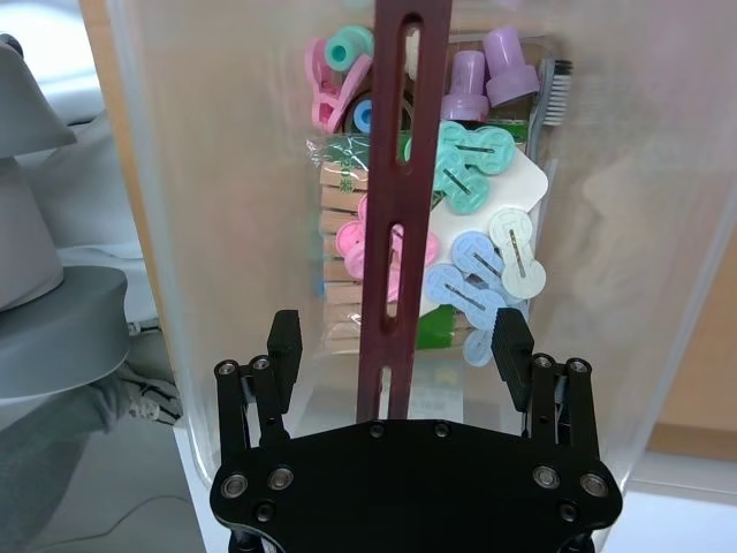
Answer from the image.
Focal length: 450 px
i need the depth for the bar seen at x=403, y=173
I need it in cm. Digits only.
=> 11.8
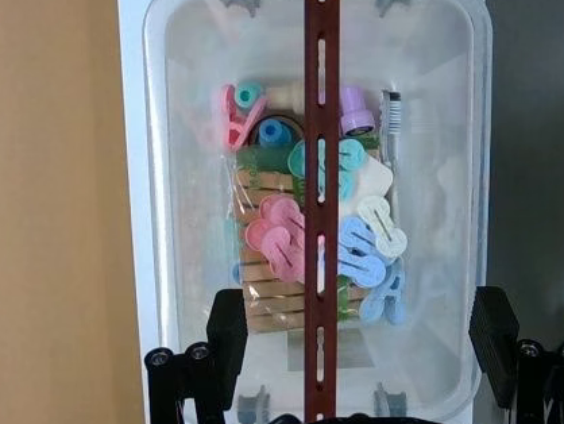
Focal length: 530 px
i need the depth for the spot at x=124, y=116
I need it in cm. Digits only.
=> 48.8
